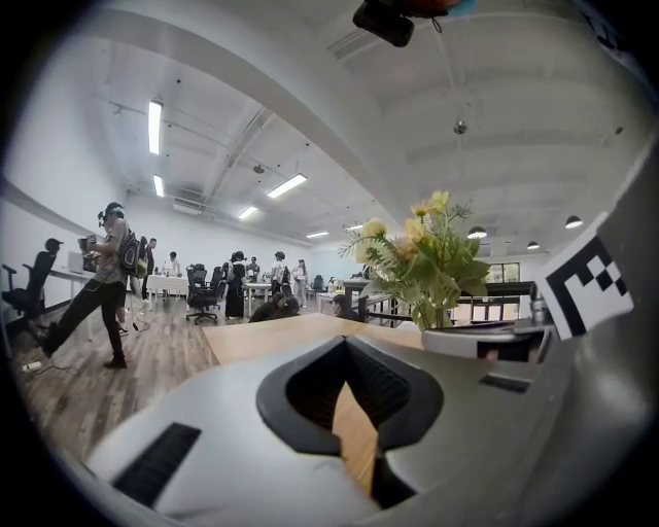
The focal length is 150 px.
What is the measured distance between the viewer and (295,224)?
5.482 meters

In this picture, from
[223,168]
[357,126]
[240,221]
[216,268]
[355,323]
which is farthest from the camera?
[240,221]

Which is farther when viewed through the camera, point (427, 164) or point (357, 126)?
point (427, 164)

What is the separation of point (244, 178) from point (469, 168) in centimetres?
516.6

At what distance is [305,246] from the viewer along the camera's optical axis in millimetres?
6136

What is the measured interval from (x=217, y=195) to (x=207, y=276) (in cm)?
250.7

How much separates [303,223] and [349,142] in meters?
4.691

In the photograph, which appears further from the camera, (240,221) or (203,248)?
(240,221)

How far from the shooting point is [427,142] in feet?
6.991

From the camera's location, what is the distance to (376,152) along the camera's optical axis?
153.5 cm

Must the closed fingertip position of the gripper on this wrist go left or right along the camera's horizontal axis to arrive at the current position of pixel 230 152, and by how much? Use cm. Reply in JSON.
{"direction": "left", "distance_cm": 202.9}

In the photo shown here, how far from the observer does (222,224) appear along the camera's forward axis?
14.217 feet

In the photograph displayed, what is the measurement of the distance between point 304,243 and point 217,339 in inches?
227.74

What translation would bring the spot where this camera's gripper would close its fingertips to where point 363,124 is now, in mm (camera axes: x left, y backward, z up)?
(-264, -1196, 1493)

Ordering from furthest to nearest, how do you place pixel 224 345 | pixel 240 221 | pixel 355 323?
1. pixel 240 221
2. pixel 355 323
3. pixel 224 345

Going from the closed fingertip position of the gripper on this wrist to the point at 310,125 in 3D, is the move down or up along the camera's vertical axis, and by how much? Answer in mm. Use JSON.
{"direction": "up", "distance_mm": 1007}

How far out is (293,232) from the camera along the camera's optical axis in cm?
547.7

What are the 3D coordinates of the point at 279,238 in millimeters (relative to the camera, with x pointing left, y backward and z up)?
(2231, -5686, 867)

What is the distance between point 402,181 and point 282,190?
2.218 m

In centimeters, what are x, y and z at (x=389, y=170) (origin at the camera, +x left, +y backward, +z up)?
(-70.4, -188.7, 123.8)

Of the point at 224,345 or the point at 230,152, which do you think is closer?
the point at 224,345

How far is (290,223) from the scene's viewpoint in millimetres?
5437

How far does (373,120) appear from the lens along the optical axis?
149.8cm

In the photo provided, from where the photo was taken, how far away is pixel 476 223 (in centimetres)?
438.1

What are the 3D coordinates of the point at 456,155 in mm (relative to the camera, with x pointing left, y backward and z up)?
(-2323, -2249, 2064)

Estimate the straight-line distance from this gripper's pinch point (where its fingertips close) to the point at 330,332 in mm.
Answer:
737

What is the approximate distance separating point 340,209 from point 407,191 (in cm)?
271.1
